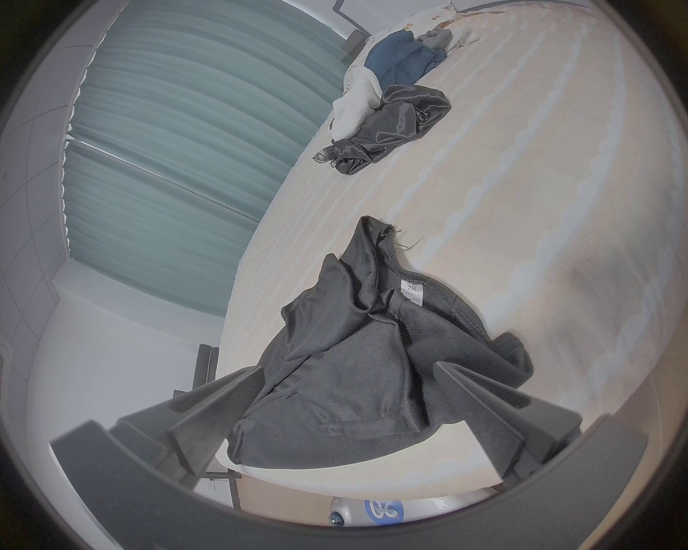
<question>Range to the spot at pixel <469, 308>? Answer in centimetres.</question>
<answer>The spot at pixel <469, 308> sits about 10.9 centimetres away.</answer>
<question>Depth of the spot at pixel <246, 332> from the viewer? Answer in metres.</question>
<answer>Maybe 0.551 metres.</answer>
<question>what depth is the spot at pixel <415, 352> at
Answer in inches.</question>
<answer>Around 4.7 inches.</answer>
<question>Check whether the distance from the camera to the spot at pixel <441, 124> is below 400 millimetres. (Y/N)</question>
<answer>Y</answer>
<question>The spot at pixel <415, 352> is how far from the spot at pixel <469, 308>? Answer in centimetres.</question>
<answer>Looks like 4.8 centimetres.</answer>
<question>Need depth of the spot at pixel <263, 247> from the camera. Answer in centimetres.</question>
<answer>Roughly 78.4 centimetres from the viewpoint.</answer>
